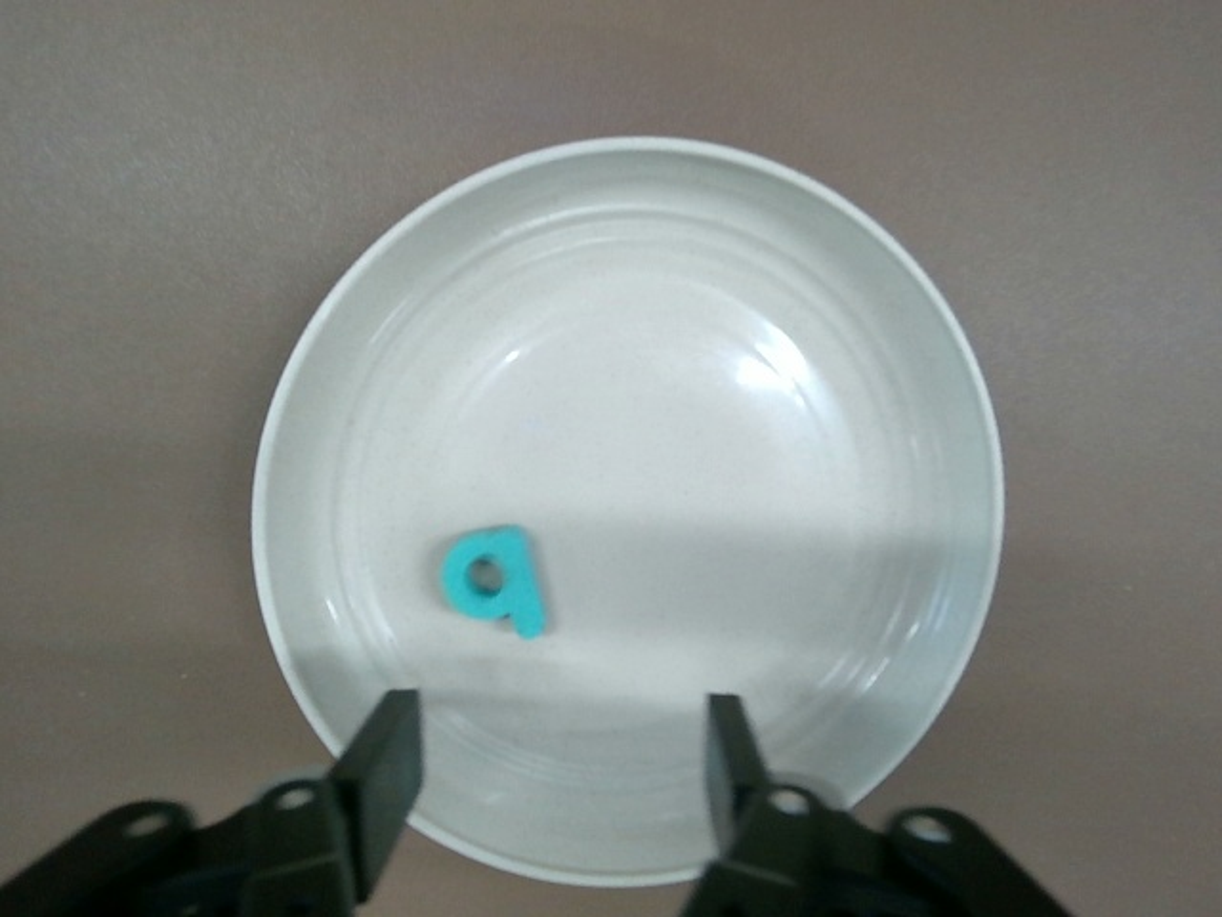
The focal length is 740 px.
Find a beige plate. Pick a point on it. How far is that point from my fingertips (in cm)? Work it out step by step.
Where the fingertips would meet: pixel (567, 730), depth ≈ 16.4 cm
Beige plate: pixel (766, 480), depth ≈ 21.5 cm
Forward = object depth - fingertip depth = 21.5 - 16.4 = 5.1 cm
Right of the fingertips ≈ 5.5 cm
Down from the fingertips ≈ -5.4 cm
Distance = √(forward² + right² + down²) = √(5.1² + 5.5² + (-5.4)²) = 9.2 cm
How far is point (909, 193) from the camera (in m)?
0.217
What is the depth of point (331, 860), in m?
0.097
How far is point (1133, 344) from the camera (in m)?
0.231
